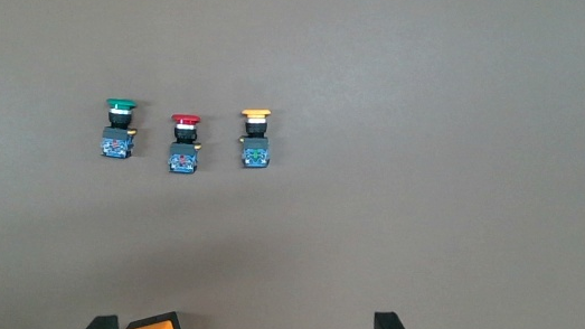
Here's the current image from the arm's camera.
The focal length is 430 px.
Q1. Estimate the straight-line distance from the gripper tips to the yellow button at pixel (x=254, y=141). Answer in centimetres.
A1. 42.2

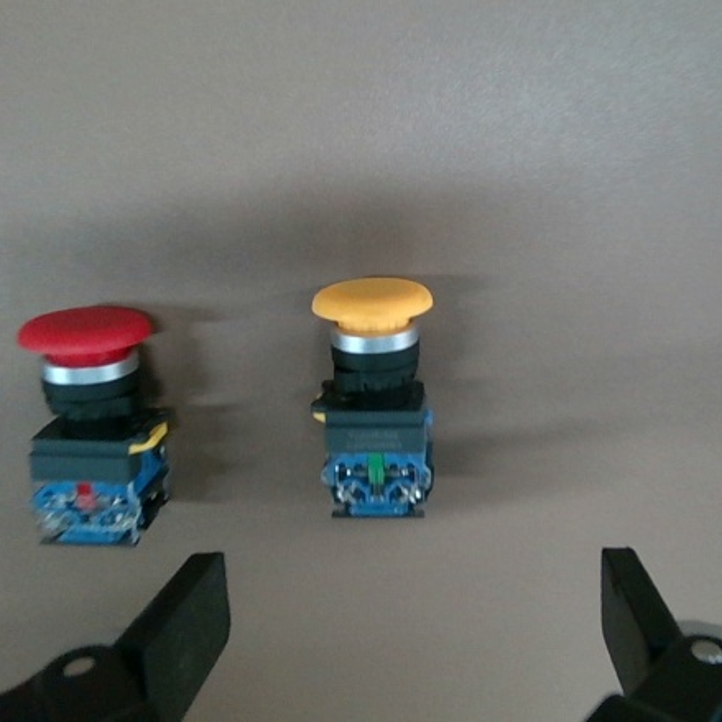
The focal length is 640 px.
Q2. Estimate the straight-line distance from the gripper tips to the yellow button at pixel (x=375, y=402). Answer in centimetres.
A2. 6.1

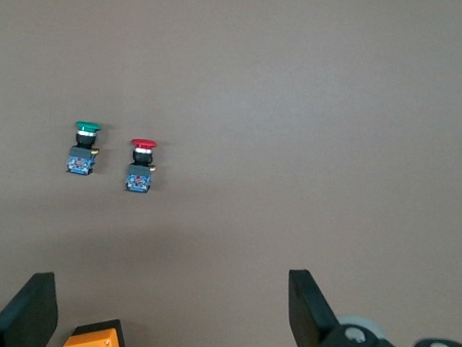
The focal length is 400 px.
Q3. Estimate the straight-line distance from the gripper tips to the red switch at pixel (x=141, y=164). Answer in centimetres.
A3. 43.9

